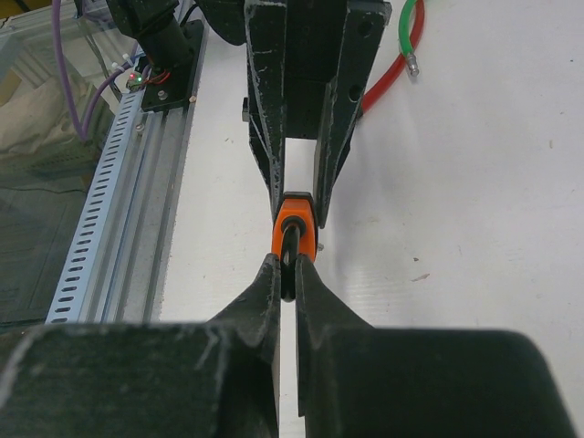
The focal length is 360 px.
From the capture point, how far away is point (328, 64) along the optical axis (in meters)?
0.193

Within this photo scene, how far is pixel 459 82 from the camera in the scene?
38.7cm

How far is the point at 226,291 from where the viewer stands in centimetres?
32.0

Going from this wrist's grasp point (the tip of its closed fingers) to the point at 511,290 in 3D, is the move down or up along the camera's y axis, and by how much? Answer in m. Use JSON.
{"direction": "down", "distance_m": 0.035}

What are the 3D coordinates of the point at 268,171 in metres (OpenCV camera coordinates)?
(-0.015, -0.032, 0.223)

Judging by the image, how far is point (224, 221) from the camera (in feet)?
1.184

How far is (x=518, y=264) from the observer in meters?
0.277

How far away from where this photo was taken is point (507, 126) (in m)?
0.344

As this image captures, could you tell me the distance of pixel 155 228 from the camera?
0.379 meters

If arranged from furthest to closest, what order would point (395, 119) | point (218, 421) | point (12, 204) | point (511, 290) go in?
point (12, 204)
point (395, 119)
point (511, 290)
point (218, 421)

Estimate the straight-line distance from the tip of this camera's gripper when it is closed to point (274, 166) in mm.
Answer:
81

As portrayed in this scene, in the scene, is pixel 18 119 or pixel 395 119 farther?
pixel 18 119

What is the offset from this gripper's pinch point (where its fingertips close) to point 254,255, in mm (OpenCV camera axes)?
(-35, 14, 184)

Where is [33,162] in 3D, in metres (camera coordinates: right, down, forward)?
(-0.599, -0.135, 0.809)

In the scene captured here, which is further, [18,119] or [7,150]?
[18,119]

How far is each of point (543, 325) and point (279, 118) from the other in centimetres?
23.5

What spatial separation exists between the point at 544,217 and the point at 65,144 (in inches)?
35.74

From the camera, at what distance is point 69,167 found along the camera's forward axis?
849 millimetres

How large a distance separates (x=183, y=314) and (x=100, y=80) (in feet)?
2.627

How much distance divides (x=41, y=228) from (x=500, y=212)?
1.825 meters

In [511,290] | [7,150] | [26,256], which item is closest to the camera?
[511,290]

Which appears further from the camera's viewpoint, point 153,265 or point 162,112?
point 162,112

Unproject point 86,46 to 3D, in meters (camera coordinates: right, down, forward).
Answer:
(-0.462, -0.391, 0.783)

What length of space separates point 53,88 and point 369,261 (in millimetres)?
967

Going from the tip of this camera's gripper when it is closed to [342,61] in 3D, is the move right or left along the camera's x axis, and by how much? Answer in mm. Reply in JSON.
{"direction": "right", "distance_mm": 27}

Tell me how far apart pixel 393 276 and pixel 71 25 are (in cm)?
83.8

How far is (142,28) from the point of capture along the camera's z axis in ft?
1.464
